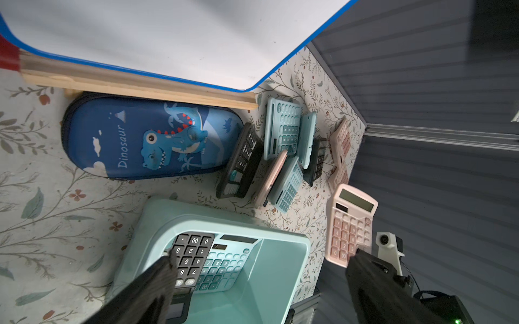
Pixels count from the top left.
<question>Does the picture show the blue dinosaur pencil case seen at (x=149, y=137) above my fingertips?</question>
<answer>yes</answer>
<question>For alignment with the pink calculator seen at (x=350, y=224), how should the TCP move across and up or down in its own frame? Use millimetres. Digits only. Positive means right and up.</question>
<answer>182, -180</answer>
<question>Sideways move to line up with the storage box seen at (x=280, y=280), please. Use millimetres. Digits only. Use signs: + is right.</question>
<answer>42</answer>
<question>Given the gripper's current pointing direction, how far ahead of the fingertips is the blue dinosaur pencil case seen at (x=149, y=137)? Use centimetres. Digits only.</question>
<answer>16.0</answer>
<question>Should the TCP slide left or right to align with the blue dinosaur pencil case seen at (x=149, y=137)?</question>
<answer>left</answer>
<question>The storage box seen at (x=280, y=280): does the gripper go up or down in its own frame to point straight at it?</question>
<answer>down</answer>
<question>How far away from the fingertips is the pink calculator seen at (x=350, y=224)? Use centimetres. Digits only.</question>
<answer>33.0</answer>
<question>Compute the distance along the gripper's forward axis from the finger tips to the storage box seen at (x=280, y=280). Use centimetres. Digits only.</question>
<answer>16.0</answer>
